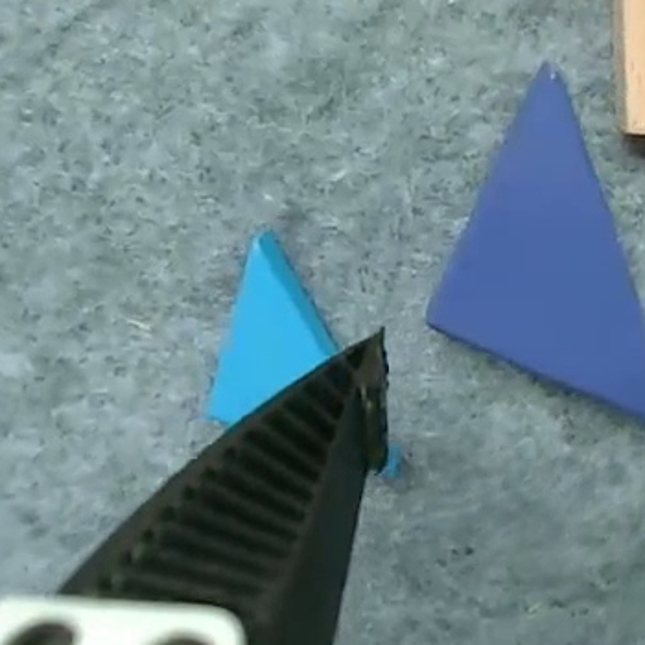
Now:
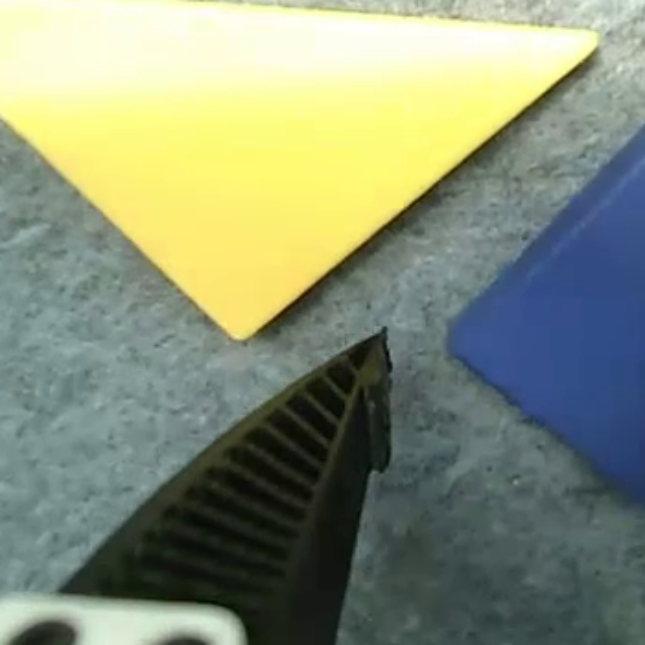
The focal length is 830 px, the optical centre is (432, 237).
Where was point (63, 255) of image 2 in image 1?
out of view
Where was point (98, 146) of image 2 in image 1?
out of view
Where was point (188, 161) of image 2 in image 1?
out of view
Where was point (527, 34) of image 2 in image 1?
out of view
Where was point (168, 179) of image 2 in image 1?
out of view
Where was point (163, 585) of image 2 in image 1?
on the gripper
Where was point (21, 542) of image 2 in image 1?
out of view
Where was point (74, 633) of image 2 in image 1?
on the gripper
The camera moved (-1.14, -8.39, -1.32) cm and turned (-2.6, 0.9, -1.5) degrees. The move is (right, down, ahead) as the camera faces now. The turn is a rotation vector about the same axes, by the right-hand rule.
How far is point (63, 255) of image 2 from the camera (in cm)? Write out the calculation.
Match in image 1: out of view, so can't triangulate
Depth ≈ 13.0 cm
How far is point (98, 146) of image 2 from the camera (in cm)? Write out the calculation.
Match in image 1: out of view, so can't triangulate
Depth ≈ 11.3 cm
